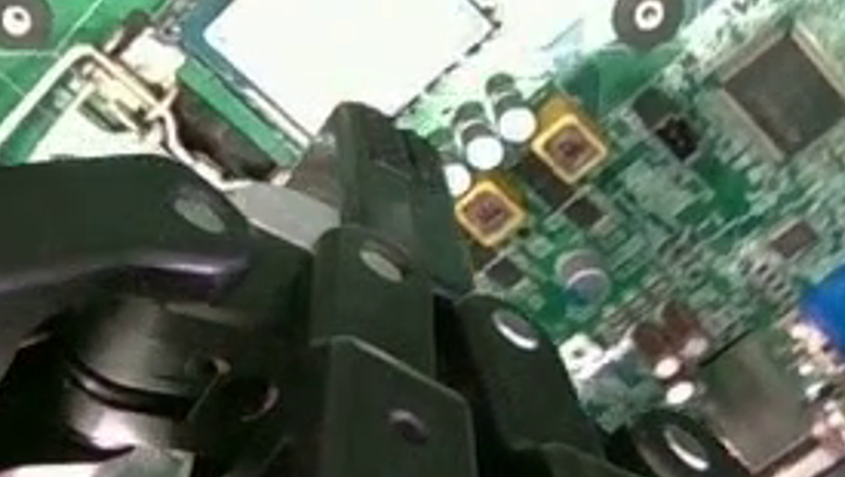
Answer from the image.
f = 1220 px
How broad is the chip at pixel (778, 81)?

0.016 m

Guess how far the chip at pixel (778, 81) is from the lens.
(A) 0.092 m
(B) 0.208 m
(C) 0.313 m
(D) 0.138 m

(B) 0.208 m

